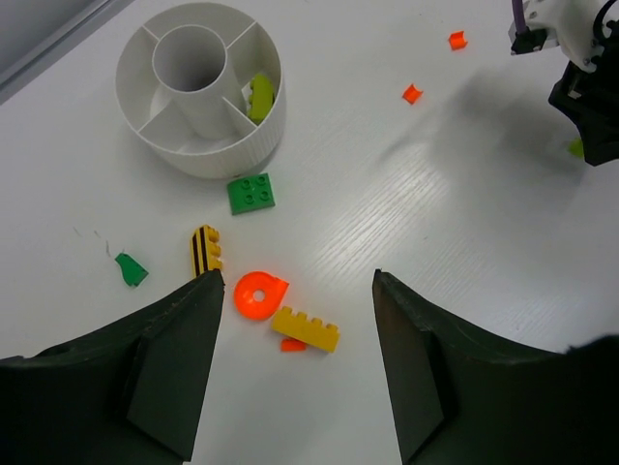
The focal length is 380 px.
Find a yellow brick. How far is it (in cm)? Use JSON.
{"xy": [295, 326], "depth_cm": 35.8}
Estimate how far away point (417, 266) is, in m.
0.397
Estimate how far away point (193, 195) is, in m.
0.411
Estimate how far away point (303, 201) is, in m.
0.409
